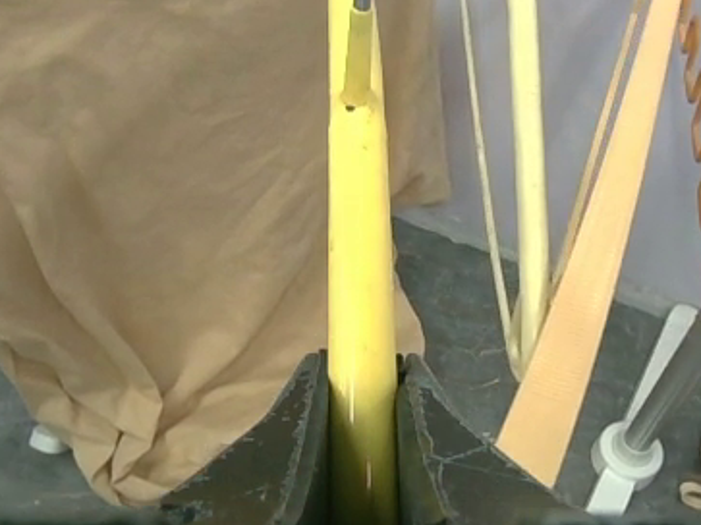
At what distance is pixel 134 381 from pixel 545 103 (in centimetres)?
42.7

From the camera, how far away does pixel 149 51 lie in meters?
0.46

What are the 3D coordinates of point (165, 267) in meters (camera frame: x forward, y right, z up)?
(0.594, -0.144, -0.004)

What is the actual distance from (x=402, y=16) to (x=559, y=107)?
181mm

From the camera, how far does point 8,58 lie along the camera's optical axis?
41.6 centimetres

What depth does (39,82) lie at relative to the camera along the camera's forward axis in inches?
17.10

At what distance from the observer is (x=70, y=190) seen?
491 mm

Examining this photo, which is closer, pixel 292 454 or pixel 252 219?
pixel 292 454

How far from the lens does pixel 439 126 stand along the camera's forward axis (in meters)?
0.67

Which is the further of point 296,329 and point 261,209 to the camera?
point 296,329

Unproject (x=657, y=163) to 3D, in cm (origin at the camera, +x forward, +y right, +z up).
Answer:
(65.9, 27.2, 8.8)

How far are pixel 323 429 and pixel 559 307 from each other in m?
0.18

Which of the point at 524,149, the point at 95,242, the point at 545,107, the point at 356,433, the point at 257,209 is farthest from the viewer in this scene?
the point at 545,107

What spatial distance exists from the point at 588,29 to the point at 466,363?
325 mm

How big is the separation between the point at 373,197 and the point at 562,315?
153 mm

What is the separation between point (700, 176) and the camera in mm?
651

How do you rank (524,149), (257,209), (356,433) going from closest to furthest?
(356,433) → (524,149) → (257,209)

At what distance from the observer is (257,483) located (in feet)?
0.28

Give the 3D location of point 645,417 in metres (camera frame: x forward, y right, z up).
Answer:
(0.596, 0.239, -0.126)

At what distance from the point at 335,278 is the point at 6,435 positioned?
2.134 feet

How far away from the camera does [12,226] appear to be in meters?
0.48

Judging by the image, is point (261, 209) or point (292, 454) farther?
point (261, 209)

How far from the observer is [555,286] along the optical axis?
279 millimetres
